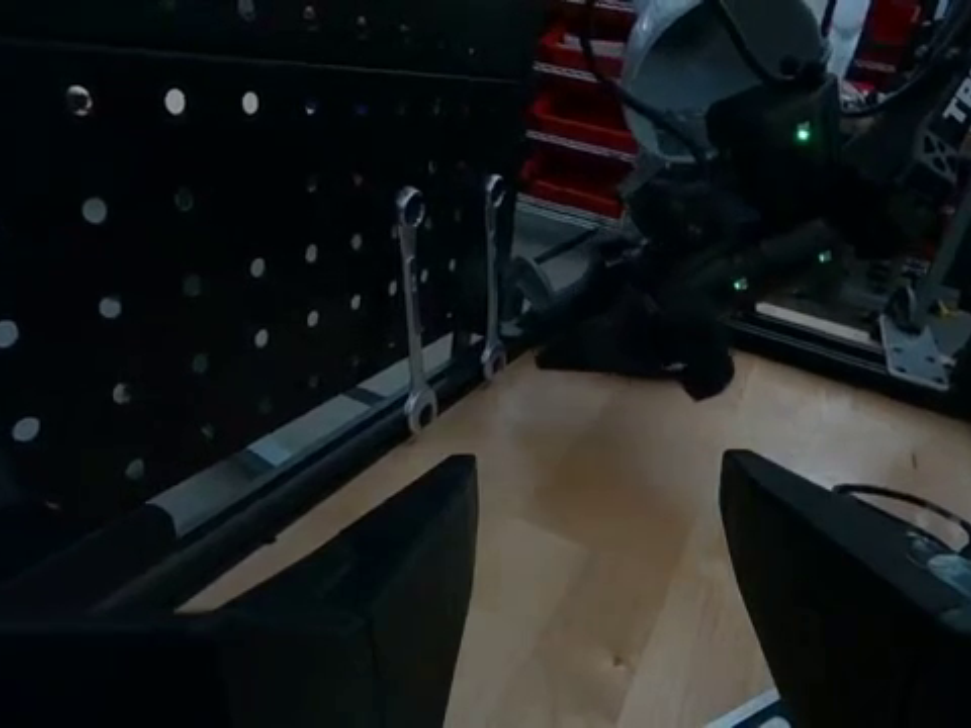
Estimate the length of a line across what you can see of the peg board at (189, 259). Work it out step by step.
Actual span ≈ 16.0 cm
Opposite edges: (170, 485), (207, 57)
Span in the image = √((207 - 170)² + (485 - 57)²) = 430 px
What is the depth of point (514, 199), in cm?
46.4
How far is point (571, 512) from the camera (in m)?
0.357
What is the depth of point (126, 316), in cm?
22.1
